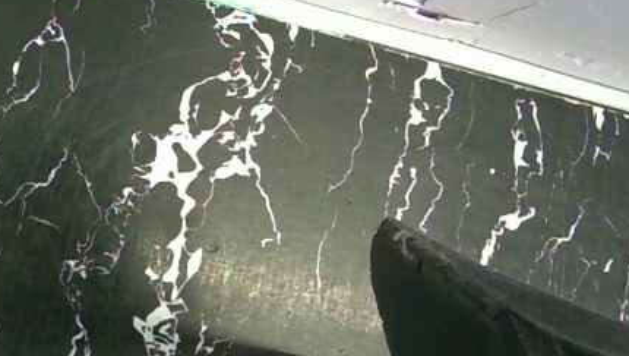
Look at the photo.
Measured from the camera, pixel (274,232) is 34.2 centimetres away.
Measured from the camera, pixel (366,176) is 36.0 centimetres away.
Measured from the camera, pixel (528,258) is 38.5 centimetres away.
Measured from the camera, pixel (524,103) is 39.3 centimetres away.
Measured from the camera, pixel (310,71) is 35.6 centimetres away.
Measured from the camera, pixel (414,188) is 36.8 centimetres away.
